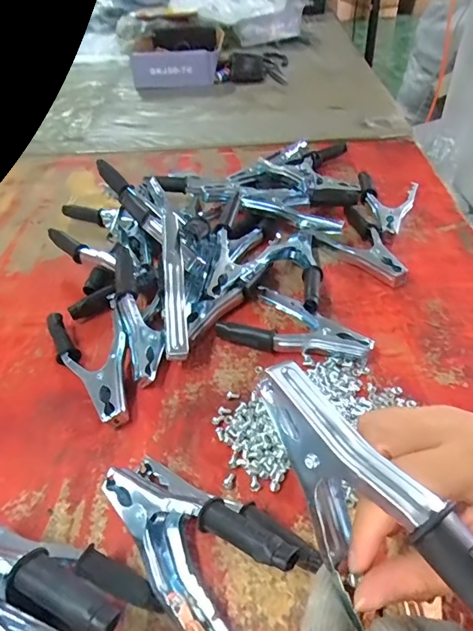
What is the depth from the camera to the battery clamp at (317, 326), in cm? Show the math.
Edges: (226, 322), (361, 359)
Actual size parallel to the image plane ≈ 13.8 cm
Size in the image = √((361 - 226)² + (359 - 322)²) = 140 px
Focal length ≈ 440 px
Distance from the camera = focal length × actual size / size in the image = 440 × 13.8 / 140 = 43.4 cm
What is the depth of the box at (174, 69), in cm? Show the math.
Edges: (131, 70), (216, 67)
Actual size parallel to the image plane ≈ 19.3 cm
Size in the image = √((216 - 131)² + (70 - 67)²) = 85 px
Distance from the camera = focal length × actual size / size in the image = 440 × 19.3 / 85 = 99.9 cm
